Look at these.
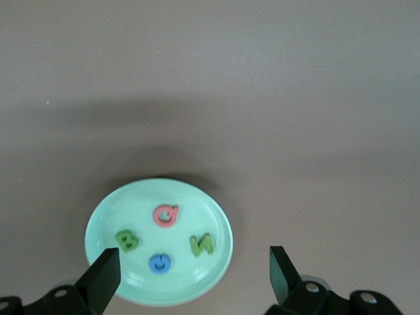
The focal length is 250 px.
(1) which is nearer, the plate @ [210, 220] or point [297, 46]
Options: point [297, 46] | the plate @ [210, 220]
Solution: point [297, 46]
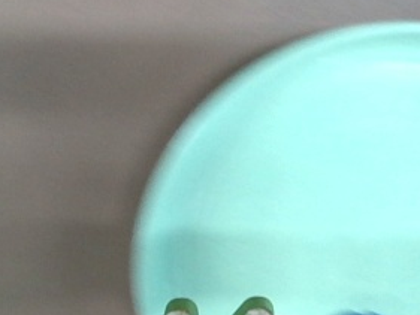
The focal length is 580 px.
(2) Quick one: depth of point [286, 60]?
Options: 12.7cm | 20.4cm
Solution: 20.4cm
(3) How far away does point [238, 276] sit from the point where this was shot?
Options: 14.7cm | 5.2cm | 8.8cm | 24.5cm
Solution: 24.5cm
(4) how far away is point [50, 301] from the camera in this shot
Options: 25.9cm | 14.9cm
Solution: 25.9cm
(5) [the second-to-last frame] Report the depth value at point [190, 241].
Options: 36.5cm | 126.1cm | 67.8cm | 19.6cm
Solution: 36.5cm
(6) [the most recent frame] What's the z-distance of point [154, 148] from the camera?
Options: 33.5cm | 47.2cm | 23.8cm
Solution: 23.8cm
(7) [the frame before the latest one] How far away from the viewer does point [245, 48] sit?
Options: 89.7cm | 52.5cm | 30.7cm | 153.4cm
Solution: 30.7cm
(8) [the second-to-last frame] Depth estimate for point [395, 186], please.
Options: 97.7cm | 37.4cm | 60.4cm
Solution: 37.4cm
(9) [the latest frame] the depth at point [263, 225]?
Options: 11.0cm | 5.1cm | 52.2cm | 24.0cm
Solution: 24.0cm
